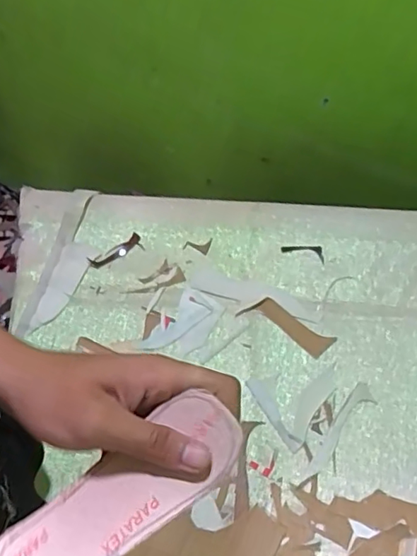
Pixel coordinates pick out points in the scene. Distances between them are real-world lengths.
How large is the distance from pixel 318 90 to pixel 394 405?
0.564 metres

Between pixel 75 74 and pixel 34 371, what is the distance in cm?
103.2

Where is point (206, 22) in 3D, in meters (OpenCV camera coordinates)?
(-0.012, -0.416, 0.979)

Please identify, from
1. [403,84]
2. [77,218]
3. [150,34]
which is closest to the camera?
[77,218]

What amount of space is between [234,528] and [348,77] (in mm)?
728

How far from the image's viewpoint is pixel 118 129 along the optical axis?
1.280m

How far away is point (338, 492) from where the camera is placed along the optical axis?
0.654 metres

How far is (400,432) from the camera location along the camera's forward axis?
699mm

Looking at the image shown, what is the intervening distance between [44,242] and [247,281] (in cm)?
29.2

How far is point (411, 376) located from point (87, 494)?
550mm

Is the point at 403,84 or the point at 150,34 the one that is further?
the point at 150,34

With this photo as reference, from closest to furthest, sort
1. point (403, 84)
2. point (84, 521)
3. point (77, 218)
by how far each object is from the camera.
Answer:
1. point (84, 521)
2. point (77, 218)
3. point (403, 84)

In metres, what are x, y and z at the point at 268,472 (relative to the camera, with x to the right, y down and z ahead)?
(0.069, 0.237, 0.654)

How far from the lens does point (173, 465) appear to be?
278mm

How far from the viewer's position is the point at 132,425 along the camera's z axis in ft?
0.908

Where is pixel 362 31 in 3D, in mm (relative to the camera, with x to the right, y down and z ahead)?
(218, -356, 895)

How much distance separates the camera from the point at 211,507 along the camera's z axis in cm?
62.2

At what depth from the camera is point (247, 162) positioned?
1.207m

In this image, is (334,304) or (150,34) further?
(150,34)

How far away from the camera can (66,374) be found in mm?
285

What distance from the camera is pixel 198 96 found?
3.705ft

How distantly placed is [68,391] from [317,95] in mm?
864
